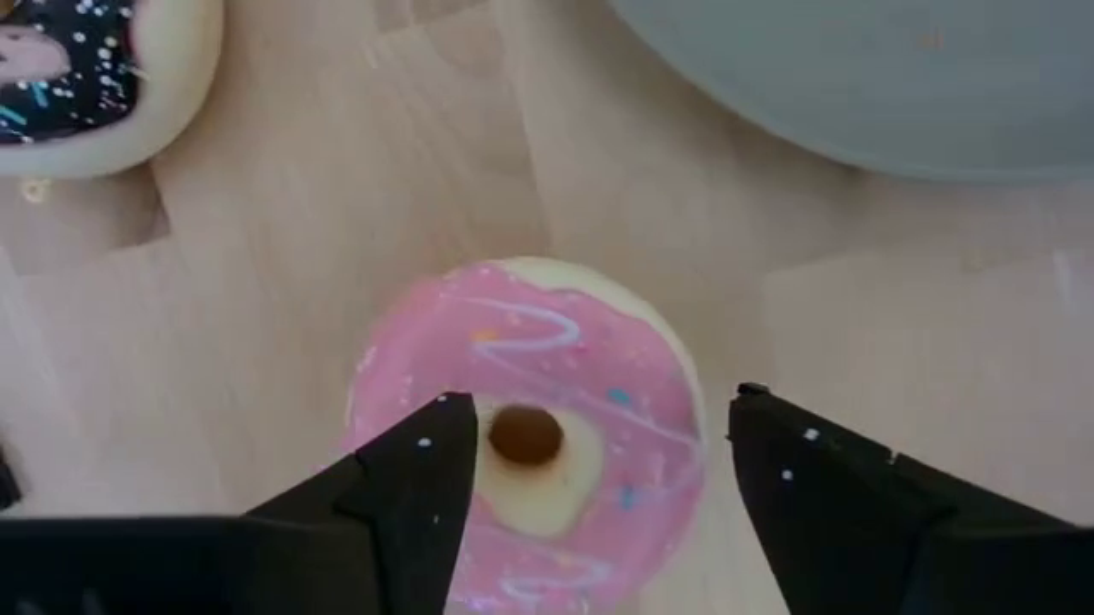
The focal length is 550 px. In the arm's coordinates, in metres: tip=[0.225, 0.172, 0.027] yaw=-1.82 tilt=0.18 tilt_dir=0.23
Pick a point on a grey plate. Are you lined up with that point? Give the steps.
Grey plate: at (925, 87)
Going straight down, the gripper lands at: (604, 398)
Offset right in the picture ≈ 0.064 m
Offset up in the picture ≈ 0.063 m
Picture right, in the arm's axes = (cos(yaw), sin(yaw)) = (cos(-1.82), sin(-1.82)) = (-0.247, -0.969)
Picture up, in the arm's axes = (-sin(yaw), cos(yaw)) = (0.969, -0.247)
Move = offset right × picture right + offset up × picture up = 0.064 × (-0.247, -0.969) + 0.063 × (0.969, -0.247) = (0.045, -0.078) m
Target = tip + move = (0.225, 0.172) + (0.045, -0.078) = (0.270, 0.094) m
Length of the move = √(0.045² + (-0.078)²) = 0.090 m
Lined up (within 0.02 m)? 0.090 ≥ 0.02, so no
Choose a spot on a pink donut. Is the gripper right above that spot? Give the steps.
Pink donut: at (522, 332)
Going straight down, the gripper lands at: (604, 398)
Offset right in the picture ≈ -0.017 m
Offset up in the picture ≈ 0.014 m
Picture right, in the arm's axes = (cos(yaw), sin(yaw)) = (cos(-1.82), sin(-1.82)) = (-0.247, -0.969)
Picture up, in the arm's axes = (-sin(yaw), cos(yaw)) = (0.969, -0.247)
Move = offset right × picture right + offset up × picture up = -0.017 × (-0.247, -0.969) + 0.014 × (0.969, -0.247) = (0.018, 0.013) m
Target = tip + move = (0.225, 0.172) + (0.018, 0.013) = (0.243, 0.185) m
Length of the move = √(0.018² + 0.013²) = 0.022 m
Lined up (within 0.02 m)? 0.022 ≥ 0.02, so no
